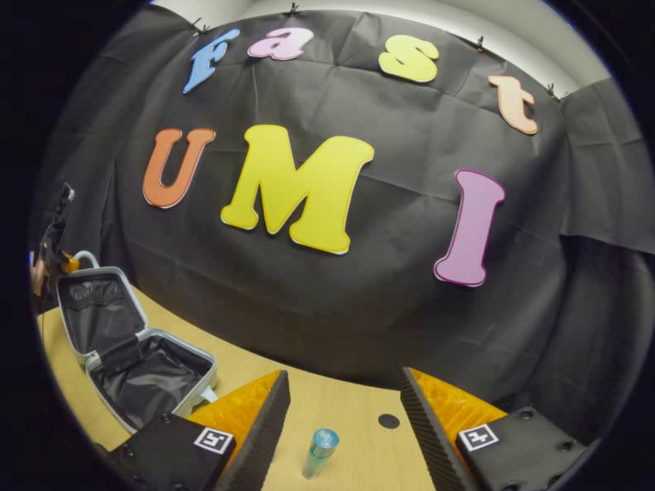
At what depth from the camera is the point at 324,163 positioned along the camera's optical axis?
0.604 meters

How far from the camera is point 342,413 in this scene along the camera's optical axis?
460mm

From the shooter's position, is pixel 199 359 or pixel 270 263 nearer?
pixel 199 359

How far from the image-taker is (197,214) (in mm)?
619

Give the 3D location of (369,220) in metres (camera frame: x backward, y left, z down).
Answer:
(-0.579, -0.094, -0.062)

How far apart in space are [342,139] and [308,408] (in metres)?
0.705

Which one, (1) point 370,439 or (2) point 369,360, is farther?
(2) point 369,360

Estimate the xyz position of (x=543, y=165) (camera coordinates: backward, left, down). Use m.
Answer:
(-0.582, -0.660, -0.298)

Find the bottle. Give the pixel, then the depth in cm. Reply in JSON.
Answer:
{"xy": [320, 452], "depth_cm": 22.9}

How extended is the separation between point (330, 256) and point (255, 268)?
185 mm

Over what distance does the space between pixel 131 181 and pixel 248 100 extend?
473 millimetres

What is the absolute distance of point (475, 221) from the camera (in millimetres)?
549

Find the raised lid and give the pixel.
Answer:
(99, 306)

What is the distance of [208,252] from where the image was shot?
0.621 m

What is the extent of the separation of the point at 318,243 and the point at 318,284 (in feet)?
0.343

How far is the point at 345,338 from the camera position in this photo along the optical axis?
0.597m

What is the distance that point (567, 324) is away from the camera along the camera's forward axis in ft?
1.647

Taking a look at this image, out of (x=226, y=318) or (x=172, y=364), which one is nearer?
(x=172, y=364)

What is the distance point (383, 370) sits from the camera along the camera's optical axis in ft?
1.949
